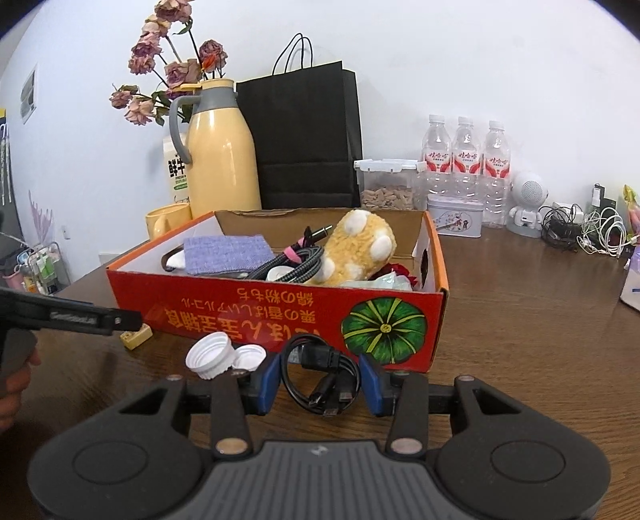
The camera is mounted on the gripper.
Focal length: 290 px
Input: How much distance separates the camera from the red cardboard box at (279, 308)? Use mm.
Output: I'd estimate 213 millimeters.
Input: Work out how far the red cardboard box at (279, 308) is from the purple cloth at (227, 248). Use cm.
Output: Looks like 13.8 centimeters.
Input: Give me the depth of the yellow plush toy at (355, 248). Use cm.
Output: Estimated at 26.0 centimeters.
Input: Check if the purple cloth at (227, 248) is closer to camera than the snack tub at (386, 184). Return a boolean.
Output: True
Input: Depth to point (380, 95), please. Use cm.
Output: I'd say 53.0 centimeters.
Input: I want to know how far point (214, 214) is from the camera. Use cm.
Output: Close to 44.7 centimeters.
